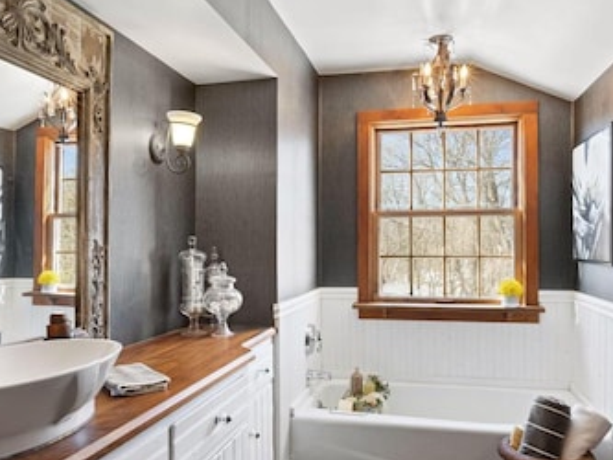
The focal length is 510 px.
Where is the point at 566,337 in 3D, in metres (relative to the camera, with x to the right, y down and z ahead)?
(1.72, 0.72, 3.27)

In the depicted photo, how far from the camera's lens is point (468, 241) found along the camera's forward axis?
3.51 metres

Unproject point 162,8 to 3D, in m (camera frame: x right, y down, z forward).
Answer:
(-0.54, -0.84, 1.96)

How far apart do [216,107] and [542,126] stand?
216 cm

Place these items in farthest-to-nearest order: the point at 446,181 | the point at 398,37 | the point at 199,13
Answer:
the point at 446,181, the point at 398,37, the point at 199,13

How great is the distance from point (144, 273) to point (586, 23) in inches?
94.9

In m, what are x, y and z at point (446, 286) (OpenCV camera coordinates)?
(1.00, 0.40, 3.53)

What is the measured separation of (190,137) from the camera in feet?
8.25

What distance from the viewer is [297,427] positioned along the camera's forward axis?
2.81m

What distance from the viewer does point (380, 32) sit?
2911 millimetres

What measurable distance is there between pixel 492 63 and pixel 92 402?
3036 mm

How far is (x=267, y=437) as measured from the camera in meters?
2.47

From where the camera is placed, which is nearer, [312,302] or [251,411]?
[251,411]

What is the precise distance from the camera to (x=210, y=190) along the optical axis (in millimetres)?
2809

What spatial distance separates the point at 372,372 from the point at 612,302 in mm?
1603

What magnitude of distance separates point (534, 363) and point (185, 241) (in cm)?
239

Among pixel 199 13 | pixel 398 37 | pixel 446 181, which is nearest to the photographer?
pixel 199 13

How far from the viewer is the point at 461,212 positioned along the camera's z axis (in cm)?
351

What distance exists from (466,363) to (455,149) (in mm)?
1490

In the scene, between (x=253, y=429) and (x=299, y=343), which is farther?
(x=299, y=343)

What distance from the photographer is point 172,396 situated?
146cm

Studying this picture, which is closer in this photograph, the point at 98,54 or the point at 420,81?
the point at 98,54

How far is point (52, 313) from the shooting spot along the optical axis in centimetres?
176
